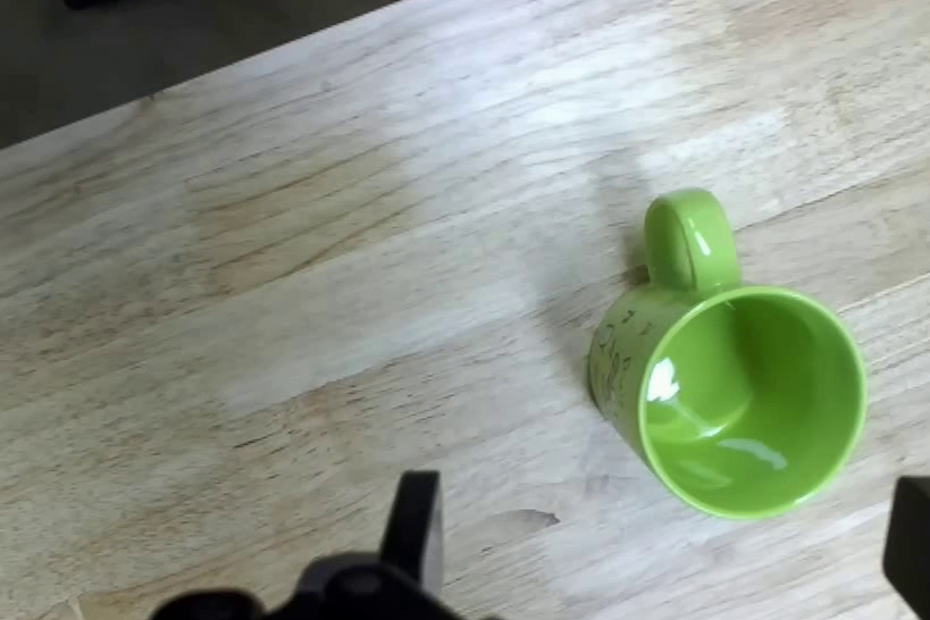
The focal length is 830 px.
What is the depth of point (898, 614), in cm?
43.1
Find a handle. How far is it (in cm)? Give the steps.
Pixel: (687, 228)
Edges: (678, 191), (698, 294)
Size in pixels = √((698 − 678)² + (294 − 191)²) = 105 px
True size ≈ 4.0 cm
Distance from the camera = focal length × true size ÷ size in pixels = 830 × 4.0 ÷ 105 = 31.6 cm
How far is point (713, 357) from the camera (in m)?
0.38
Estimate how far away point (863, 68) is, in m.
0.37
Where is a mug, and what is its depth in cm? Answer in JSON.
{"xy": [728, 382], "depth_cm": 38.6}
